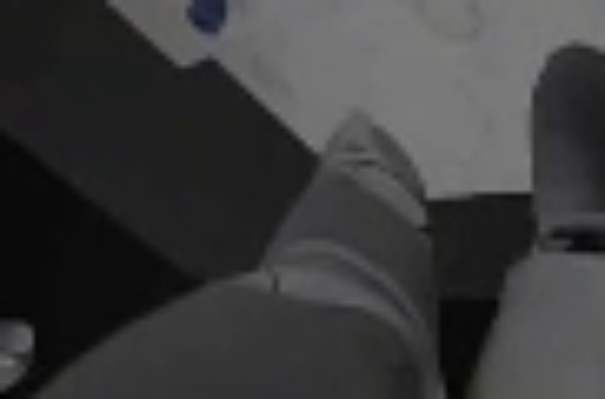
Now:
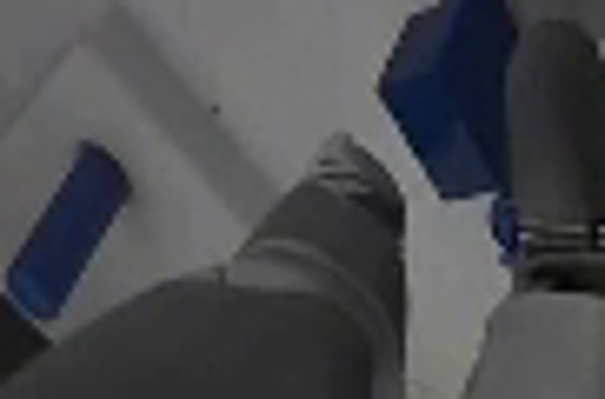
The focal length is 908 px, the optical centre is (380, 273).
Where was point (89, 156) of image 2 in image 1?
out of view
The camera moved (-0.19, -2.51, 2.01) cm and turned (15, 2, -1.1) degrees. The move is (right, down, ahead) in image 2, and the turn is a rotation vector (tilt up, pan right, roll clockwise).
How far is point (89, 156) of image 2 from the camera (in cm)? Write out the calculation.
Match in image 1: out of view, so can't triangulate
Depth ≈ 22.5 cm
